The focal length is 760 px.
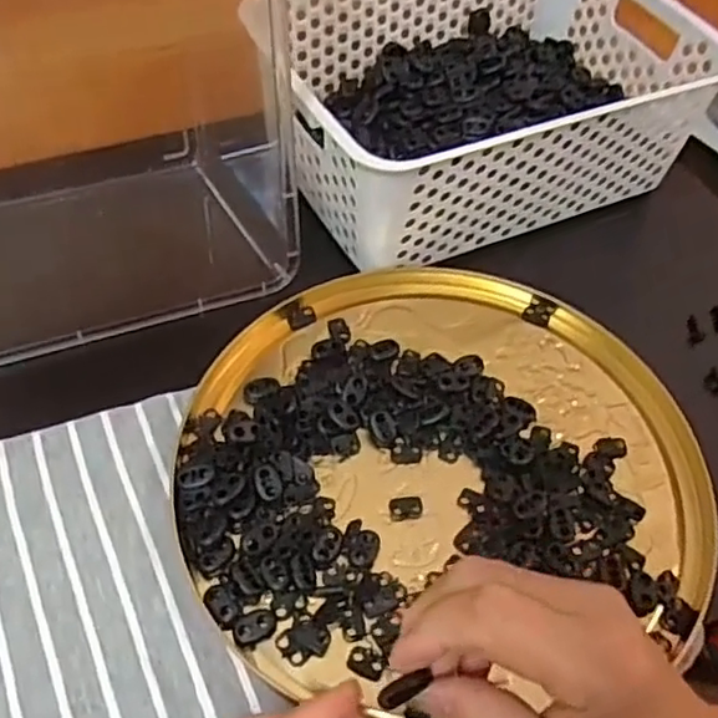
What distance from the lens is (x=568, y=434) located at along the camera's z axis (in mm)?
461

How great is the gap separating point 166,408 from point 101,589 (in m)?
0.11

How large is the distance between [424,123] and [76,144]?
0.26 metres

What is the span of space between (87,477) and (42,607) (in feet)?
0.25

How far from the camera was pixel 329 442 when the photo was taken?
439 mm

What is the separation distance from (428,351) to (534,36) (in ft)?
1.14

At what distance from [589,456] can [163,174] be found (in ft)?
1.18

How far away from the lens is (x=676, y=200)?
60.8 cm

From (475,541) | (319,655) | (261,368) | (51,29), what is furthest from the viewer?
(51,29)

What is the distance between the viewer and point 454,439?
17.69 inches

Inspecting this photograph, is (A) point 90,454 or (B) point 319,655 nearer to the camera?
(B) point 319,655

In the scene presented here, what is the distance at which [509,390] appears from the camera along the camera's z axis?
0.48 meters

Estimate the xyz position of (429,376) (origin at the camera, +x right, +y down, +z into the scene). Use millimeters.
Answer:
(44, 11, 470)

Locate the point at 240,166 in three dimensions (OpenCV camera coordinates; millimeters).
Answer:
(-86, -140, 561)

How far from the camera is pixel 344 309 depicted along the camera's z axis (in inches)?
20.04

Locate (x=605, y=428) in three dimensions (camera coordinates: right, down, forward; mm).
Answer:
(149, 42, 461)

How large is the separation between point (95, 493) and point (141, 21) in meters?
0.34

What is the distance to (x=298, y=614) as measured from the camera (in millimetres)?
383

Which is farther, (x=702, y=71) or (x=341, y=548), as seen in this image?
(x=702, y=71)

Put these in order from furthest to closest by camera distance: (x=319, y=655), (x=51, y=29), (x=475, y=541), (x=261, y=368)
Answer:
(x=51, y=29) → (x=261, y=368) → (x=475, y=541) → (x=319, y=655)

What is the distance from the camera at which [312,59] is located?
0.59m

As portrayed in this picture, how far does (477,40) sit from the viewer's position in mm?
634

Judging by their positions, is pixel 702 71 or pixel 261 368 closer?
pixel 261 368
